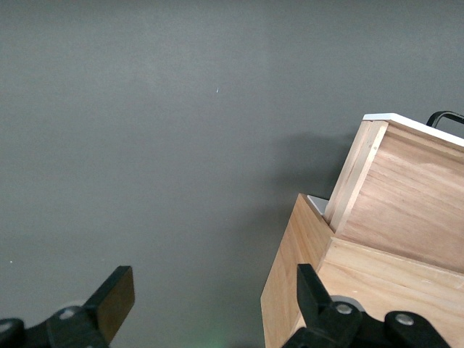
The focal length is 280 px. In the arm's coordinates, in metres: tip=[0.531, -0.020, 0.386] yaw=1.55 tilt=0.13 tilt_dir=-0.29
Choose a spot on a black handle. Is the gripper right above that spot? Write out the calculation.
Black handle: pixel (436, 117)
Spot straight below the gripper: (235, 166)
Offset right in the image ≈ 0.282 m
Offset up in the image ≈ 0.090 m
Image right, in the arm's axes = (cos(yaw), sin(yaw)) = (cos(1.55), sin(1.55)) = (0.021, 1.000)
Image up, in the arm's axes = (-sin(yaw), cos(yaw)) = (-1.000, 0.021)
Move = offset right × image right + offset up × image up = 0.282 × (0.021, 1.000) + 0.090 × (-1.000, 0.021) = (-0.084, 0.284) m
New position = tip + move = (0.531, -0.020) + (-0.084, 0.284) = (0.447, 0.264) m
Length of the move = √((-0.084)² + 0.284²) = 0.296 m
Lined up (within 0.02 m)? 0.296 ≥ 0.02, so no
